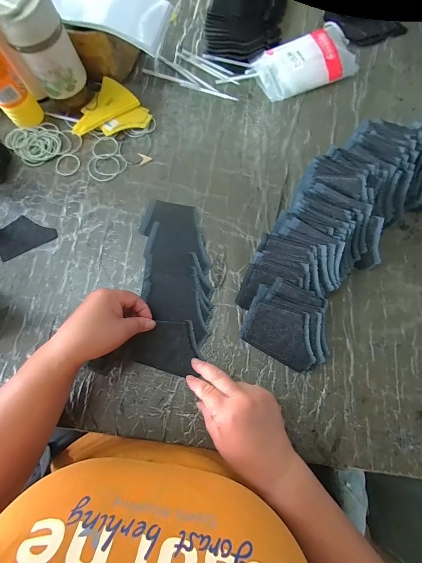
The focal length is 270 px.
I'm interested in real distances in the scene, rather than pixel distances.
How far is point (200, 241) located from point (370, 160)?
26.6 centimetres

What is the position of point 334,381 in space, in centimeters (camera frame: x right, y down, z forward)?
(16.7, 13.5, 36.0)

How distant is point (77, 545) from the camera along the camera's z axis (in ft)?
0.58

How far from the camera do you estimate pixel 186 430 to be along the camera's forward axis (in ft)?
1.14

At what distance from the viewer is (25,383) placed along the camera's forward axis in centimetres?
27.6

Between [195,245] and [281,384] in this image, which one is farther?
[195,245]

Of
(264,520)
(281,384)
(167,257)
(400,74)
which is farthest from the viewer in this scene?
(400,74)

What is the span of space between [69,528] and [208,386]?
6.63 inches

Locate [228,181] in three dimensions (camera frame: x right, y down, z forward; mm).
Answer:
(29, -167, 450)

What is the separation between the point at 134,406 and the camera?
0.36m

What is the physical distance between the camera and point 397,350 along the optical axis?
36.6 cm

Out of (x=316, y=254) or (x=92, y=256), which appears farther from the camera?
(x=92, y=256)

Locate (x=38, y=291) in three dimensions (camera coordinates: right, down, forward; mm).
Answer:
(-260, 15, 401)

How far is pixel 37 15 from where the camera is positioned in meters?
0.35

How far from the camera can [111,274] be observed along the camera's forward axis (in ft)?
1.34

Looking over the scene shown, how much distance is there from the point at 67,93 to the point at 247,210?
1.159 feet

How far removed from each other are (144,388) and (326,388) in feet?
0.81

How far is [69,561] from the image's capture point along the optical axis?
0.17 metres

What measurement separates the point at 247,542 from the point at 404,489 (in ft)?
2.30

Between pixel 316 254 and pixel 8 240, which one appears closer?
pixel 316 254

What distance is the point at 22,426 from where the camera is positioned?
274 millimetres

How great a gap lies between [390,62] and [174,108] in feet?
1.32

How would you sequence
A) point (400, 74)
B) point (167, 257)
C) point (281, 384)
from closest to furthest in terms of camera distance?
point (281, 384) < point (167, 257) < point (400, 74)
